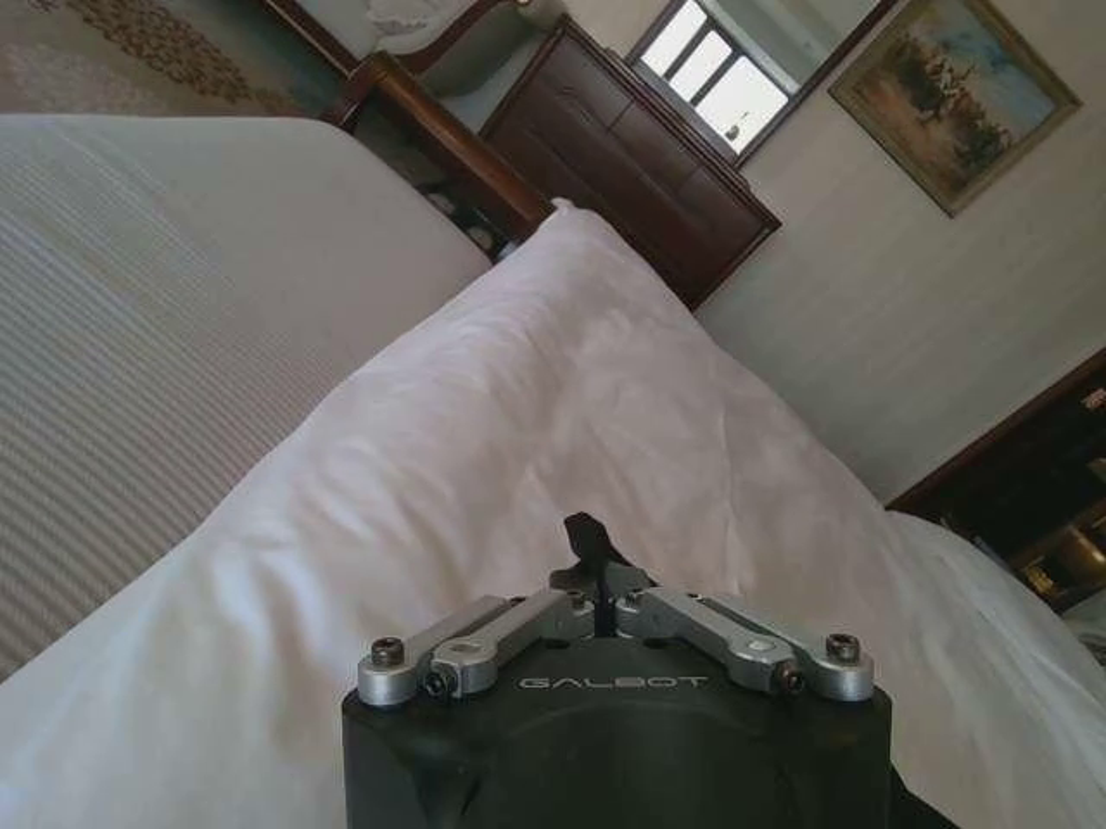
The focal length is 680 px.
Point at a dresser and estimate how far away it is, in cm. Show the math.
Location: (584, 130)
Endpoints: (524, 74), (733, 268)
Size in pixels = √((733 − 524)² + (268 − 74)²) = 285 px
True size ≈ 112.3 cm
Distance = focal length × true size ÷ size in pixels = 680 × 112.3 ÷ 285 = 267.9 cm
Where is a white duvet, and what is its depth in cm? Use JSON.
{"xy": [562, 389], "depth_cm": 66.9}
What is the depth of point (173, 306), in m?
0.620
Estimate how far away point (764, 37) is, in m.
2.824
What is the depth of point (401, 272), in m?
1.019
